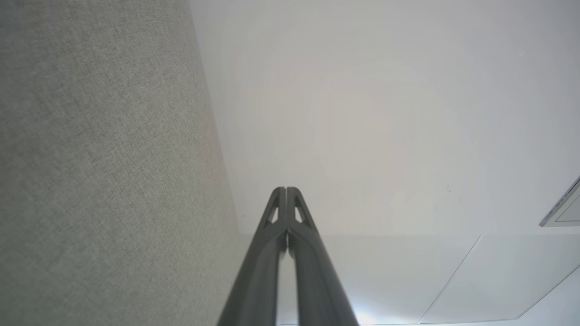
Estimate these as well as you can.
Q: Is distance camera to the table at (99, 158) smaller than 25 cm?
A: Yep
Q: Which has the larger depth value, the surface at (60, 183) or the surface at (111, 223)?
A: Of the surface at (60, 183) and the surface at (111, 223), the one with the larger depth is the surface at (111, 223).
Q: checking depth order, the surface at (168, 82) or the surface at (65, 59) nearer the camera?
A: The nearer to the camera, of the surface at (168, 82) and the surface at (65, 59), is the surface at (65, 59).
